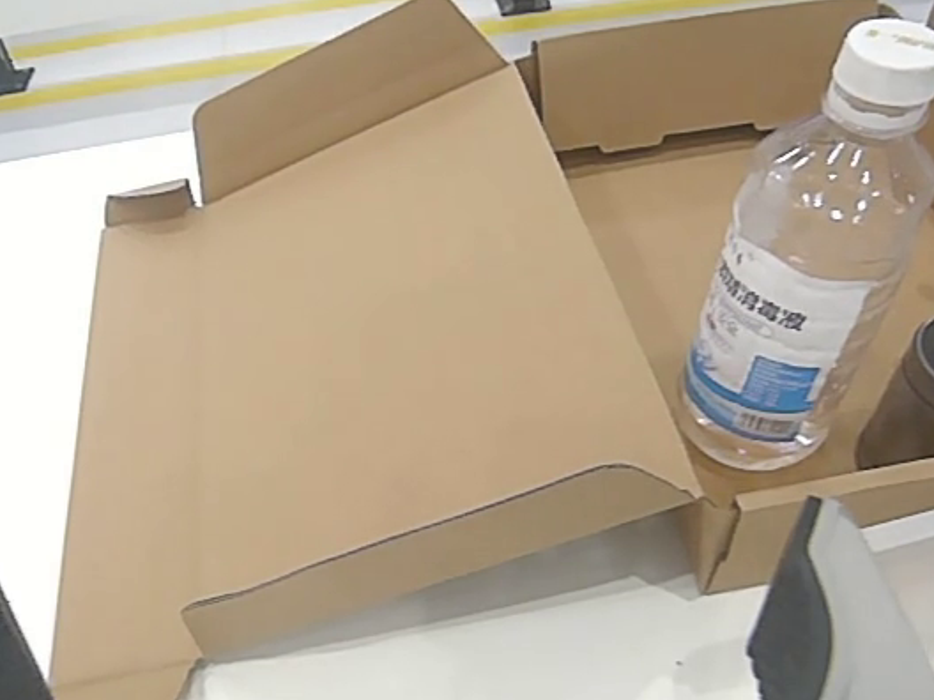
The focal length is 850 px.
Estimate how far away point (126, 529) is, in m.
0.390
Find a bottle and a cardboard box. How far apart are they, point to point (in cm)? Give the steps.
Bottle: pixel (834, 204), depth ≈ 27.4 cm
Cardboard box: pixel (409, 340), depth ≈ 39.1 cm
Offset across the image ≈ 13.7 cm
Depth offset = 39.1 - 27.4 = 11.7 cm
Straight-line distance = sqrt(offset across the image^2 + depth offset^2) = sqrt(13.7^2 + 11.7^2) = 18.0 cm
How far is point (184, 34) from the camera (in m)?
2.357
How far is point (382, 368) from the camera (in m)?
0.388
